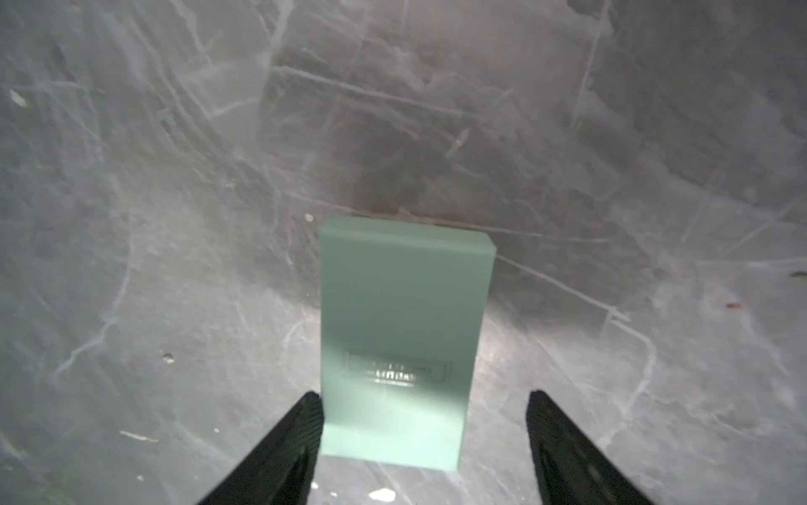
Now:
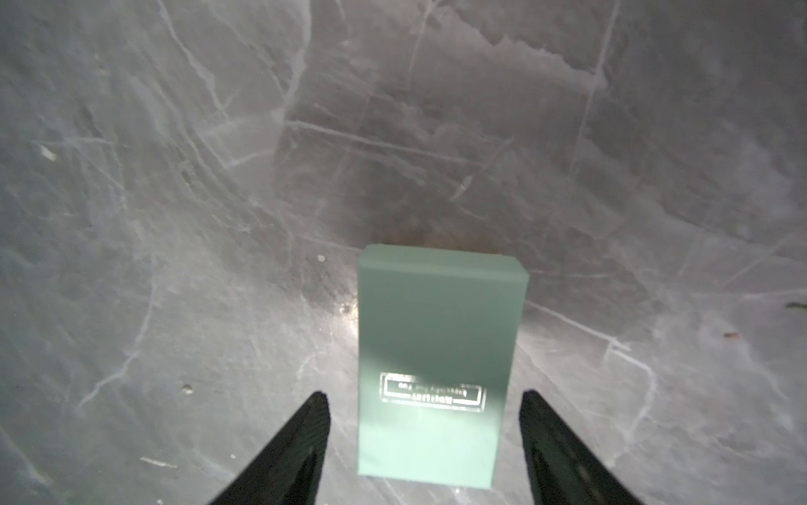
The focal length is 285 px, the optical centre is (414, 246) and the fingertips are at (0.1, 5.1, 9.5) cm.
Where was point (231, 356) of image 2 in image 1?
[214, 323]
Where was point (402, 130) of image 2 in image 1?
[395, 78]
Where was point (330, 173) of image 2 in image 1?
[319, 124]
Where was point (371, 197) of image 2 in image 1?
[362, 151]
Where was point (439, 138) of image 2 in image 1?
[435, 87]
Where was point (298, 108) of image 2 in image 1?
[285, 52]
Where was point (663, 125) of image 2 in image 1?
[669, 77]
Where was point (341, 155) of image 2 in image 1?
[331, 104]
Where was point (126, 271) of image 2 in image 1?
[102, 230]
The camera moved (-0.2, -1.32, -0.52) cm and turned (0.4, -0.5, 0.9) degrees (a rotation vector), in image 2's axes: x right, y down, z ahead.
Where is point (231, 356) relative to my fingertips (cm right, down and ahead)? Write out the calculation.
In image 1: (214, 323)
Lens distortion: small
Corrected for the turn = (214, 323) rotated by (-0.4, 0.5, -0.9) degrees = (219, 328)
Parallax in y = 328 - 356 = -28 px
Pixels from centre = 328 - 246 = 82 px
Depth = (focal length * move down - pixels from centre * move ahead) / parallax = (285 * (-1.32) - 82 * (-0.52)) / (-28) = (-376.2 - (-42.64)) / (-28) = -333.56 / (-28) = 11.9 cm
Right of the camera: about -7.7 cm
Down from the camera: about 4.3 cm
Offset = (right, down, depth) - fingertips = (-7.7, 4.3, 11.9) - (0.1, 5.1, 9.5) = (-7.8, -0.8, 2.4) cm
Is that point where the fingertips would close? no
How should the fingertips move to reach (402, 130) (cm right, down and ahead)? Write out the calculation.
In image 1: (395, 78)
Lens distortion: small
Corrected for the turn = (395, 78) rotated by (-0.4, 0.5, -0.9) degrees = (395, 81)
Parallax in y = 81 - 130 = -49 px
Pixels from centre = 81 - 246 = -165 px
Depth = (focal length * move down - pixels from centre * move ahead) / parallax = (285 * (-1.32) - (-165) * (-0.52)) / (-49) = (-376.2 - 85.8) / (-49) = -462 / (-49) = 9.4 cm
Right of the camera: about -0.4 cm
Down from the camera: about -3.6 cm
Offset = (right, down, depth) - fingertips = (-0.4, -3.6, 9.4) - (0.1, 5.1, 9.5) = (-0.5, -8.7, -0.1) cm
Is that point where the fingertips would close? no
